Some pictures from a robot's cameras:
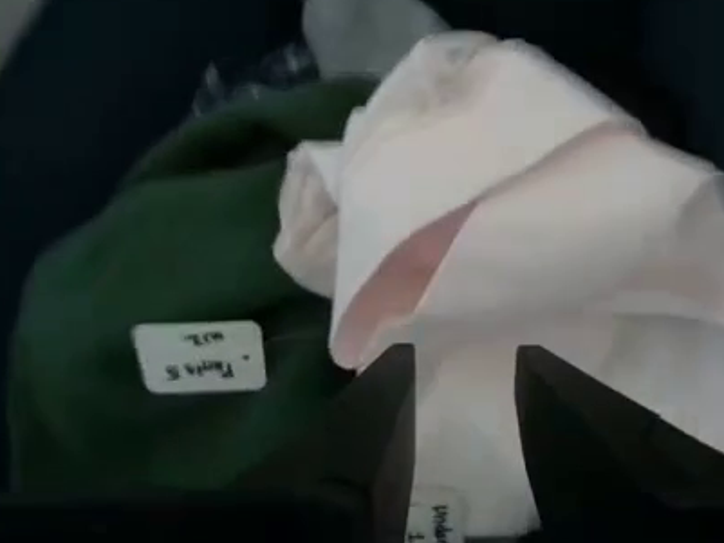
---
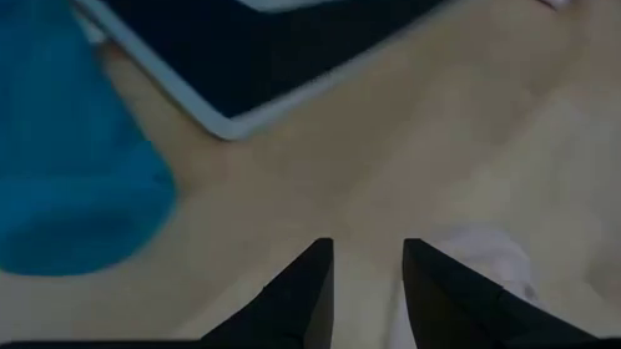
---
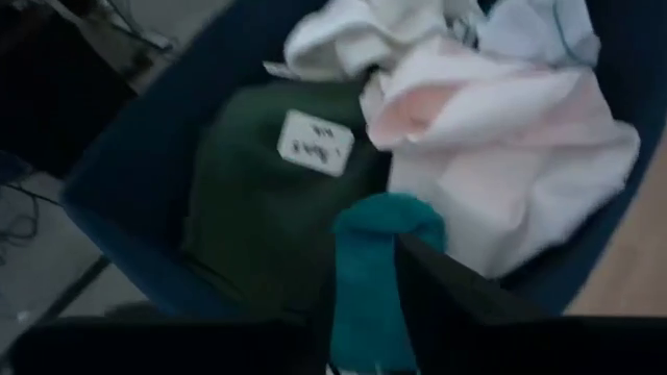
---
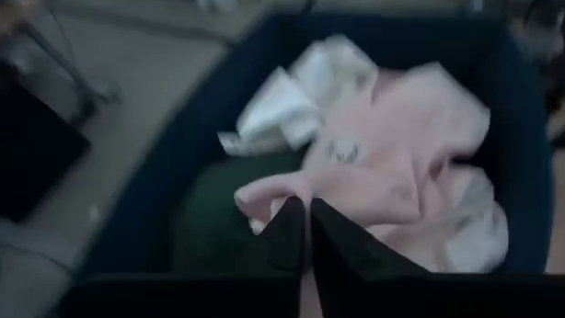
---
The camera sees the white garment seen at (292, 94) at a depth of 11.7 inches.
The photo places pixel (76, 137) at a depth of 71.6 inches.
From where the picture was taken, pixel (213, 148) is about 12.8 inches away.
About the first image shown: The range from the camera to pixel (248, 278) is 9.4 inches.
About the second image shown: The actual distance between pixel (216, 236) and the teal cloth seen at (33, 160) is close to 3.3 inches.
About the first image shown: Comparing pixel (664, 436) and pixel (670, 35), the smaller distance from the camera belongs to pixel (664, 436).
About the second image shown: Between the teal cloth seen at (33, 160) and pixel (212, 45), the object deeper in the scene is pixel (212, 45).
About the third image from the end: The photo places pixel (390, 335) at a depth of 6.9 inches.
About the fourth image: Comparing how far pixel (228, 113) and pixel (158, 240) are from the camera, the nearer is pixel (158, 240).
